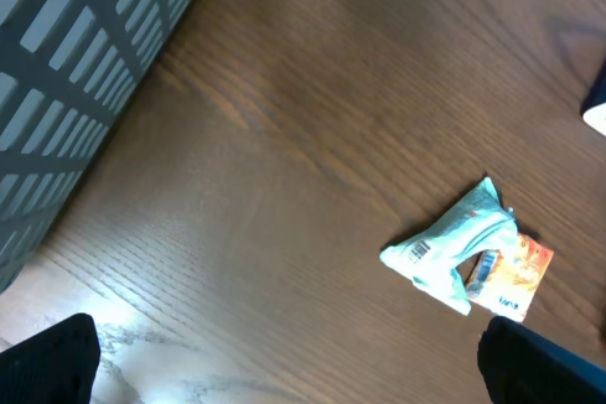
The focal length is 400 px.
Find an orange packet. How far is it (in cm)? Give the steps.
Position in the image: (505, 278)
Opposite edges: (491, 309), (525, 235)
Apparent span = sqrt((525 - 491)**2 + (309 - 235)**2) = 81 px
True span ~ 7.3 cm
Depth = focal length * true span / apparent span = 400 * 7.3 / 81 = 36.0 cm
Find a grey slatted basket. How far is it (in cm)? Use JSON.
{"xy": [1, 120], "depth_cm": 14.2}
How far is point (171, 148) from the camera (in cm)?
33.9
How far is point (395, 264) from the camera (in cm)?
35.9
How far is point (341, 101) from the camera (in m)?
0.362
